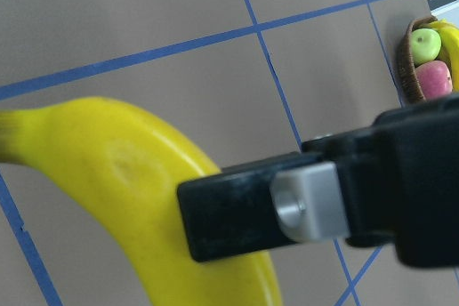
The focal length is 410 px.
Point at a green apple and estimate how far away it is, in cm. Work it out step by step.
Pixel: (425, 39)
Edges: (425, 28), (425, 61)
Apparent span = 61 − 28 = 33 px
Real span ≈ 6.7 cm
Depth = focal length × real span / apparent span = 410 × 6.7 / 33 = 83.2 cm
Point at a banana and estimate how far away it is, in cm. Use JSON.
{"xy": [109, 153], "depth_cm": 11.6}
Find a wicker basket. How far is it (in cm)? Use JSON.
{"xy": [406, 70], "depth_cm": 84.9}
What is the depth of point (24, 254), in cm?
31.3
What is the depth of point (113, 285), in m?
0.358
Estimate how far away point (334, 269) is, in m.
0.590
